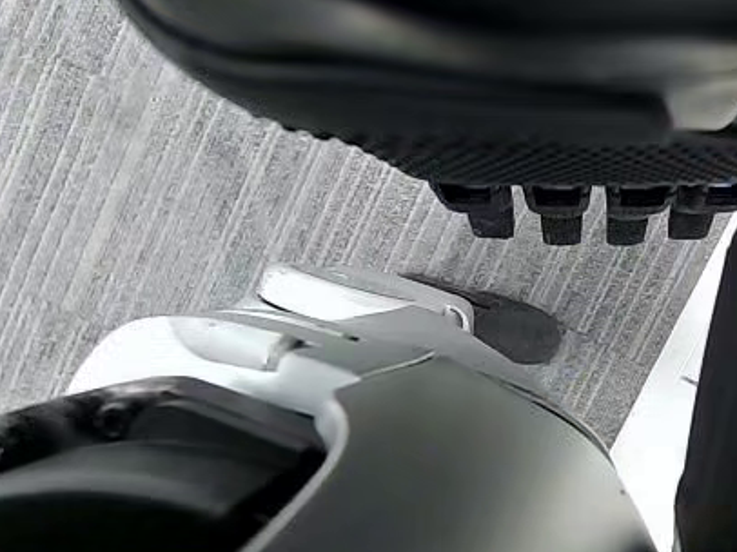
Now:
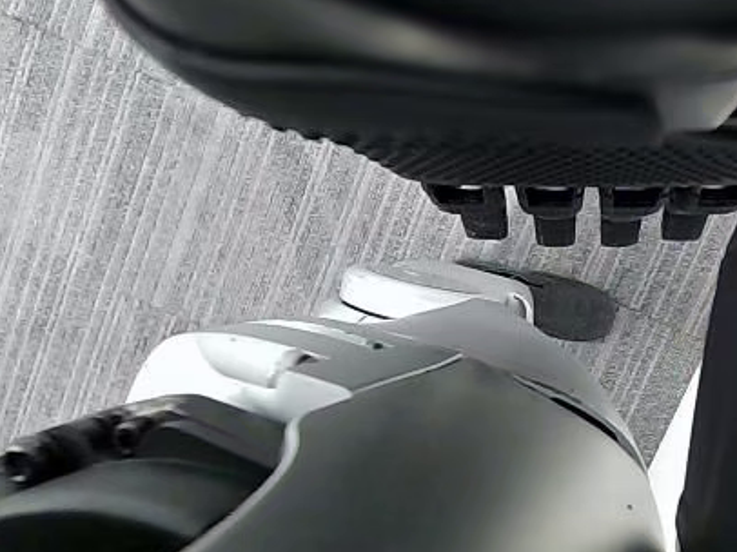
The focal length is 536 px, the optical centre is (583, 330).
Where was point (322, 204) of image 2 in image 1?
[257, 209]
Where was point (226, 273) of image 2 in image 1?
[146, 277]
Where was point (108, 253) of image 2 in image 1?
[13, 250]
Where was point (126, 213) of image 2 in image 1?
[36, 207]
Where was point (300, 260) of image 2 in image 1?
[229, 267]
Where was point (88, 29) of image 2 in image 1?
[4, 8]
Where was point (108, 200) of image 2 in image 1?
[16, 193]
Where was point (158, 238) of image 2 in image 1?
[71, 237]
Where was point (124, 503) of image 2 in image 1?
moved
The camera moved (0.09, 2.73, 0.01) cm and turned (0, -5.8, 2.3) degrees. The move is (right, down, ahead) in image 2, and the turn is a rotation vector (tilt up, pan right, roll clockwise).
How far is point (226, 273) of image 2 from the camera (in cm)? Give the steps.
In image 1: (146, 277)
Lens distortion: small
Without the rotation = (146, 277) rotated by (0, 5.8, -2.3) degrees = (228, 296)
Shift in y = 296 - 273 = 23 px
Pixels from centre = 296 - 330 = -34 px
Depth = (focal length * move down - pixels from centre * move ahead) / shift = (536 * 2.73 - (-34) * 0.01) / 23 = (1463.28 - (-0.34)) / 23 = 1463.62 / 23 = 63.6 cm
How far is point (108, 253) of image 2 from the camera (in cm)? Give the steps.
In image 1: (13, 250)
Lens distortion: too large to triangulate
Depth ~ 62.0 cm
